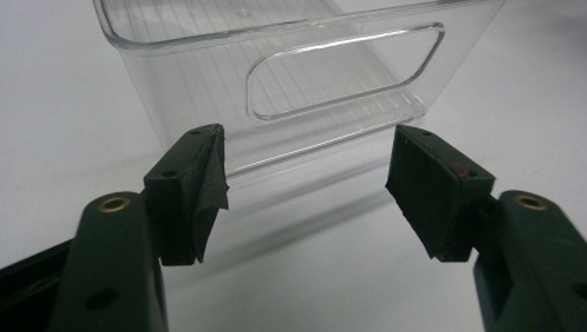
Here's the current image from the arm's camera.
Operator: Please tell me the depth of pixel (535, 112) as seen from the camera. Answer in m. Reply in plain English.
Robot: Pixel (535, 112) lies at roughly 0.208 m from the camera.
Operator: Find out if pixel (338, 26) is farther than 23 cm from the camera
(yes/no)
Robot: No
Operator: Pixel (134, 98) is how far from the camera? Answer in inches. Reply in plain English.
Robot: Along the camera's viewing axis, pixel (134, 98) is 6.7 in out.
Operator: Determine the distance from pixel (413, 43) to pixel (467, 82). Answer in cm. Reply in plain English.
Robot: The real-world distance between pixel (413, 43) and pixel (467, 82) is approximately 5.0 cm.
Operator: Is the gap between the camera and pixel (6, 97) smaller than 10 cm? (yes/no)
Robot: No
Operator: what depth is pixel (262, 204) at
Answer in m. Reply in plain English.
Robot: The estimated depth of pixel (262, 204) from the camera is 0.147 m.
